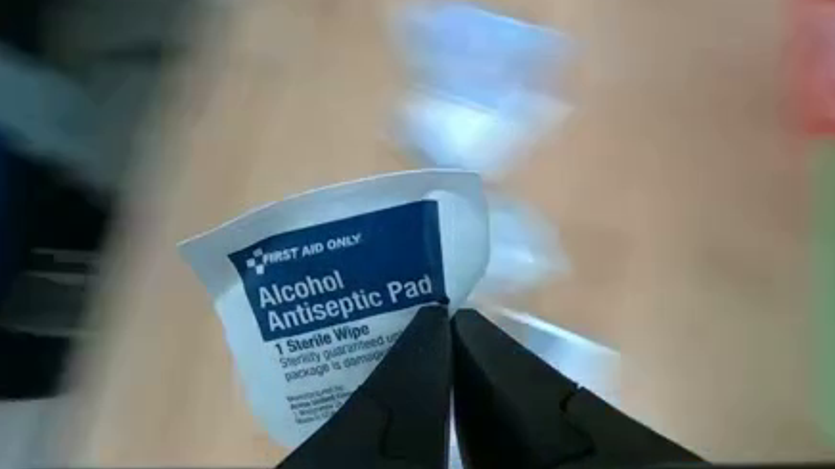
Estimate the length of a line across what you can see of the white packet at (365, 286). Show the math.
Real size ≈ 5.6 cm
Opposite edges: (231, 347), (488, 232)
Apparent size = √((488 - 231)² + (347 - 232)²) = 282 px
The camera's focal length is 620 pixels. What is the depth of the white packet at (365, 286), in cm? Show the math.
Depth = focal length · real size / apparent size = 620 · 5.6 / 282 = 12.3 cm
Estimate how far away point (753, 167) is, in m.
0.295
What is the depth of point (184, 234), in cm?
47.9
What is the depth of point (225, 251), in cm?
12.2
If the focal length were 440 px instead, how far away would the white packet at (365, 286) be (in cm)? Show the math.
Depth = focal length · real size / apparent size = 440 · 5.6 / 282 = 8.7 cm
